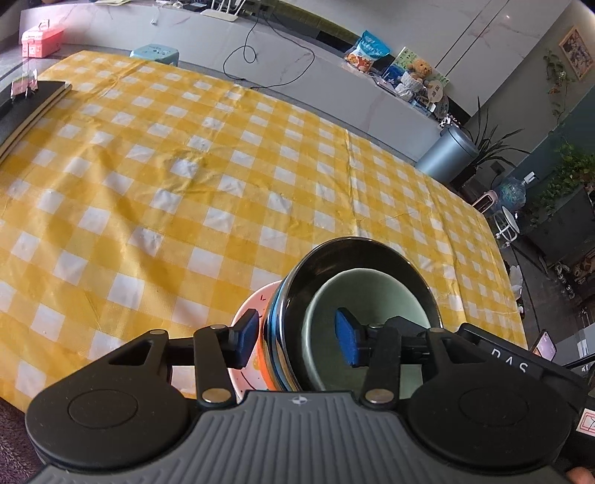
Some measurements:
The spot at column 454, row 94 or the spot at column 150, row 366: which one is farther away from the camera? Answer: The spot at column 454, row 94
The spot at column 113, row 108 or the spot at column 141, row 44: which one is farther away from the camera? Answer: The spot at column 141, row 44
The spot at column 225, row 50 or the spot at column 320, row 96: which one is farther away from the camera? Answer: The spot at column 320, row 96
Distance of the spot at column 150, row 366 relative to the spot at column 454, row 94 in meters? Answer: 2.031 meters
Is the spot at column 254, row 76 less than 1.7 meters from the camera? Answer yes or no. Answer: Yes
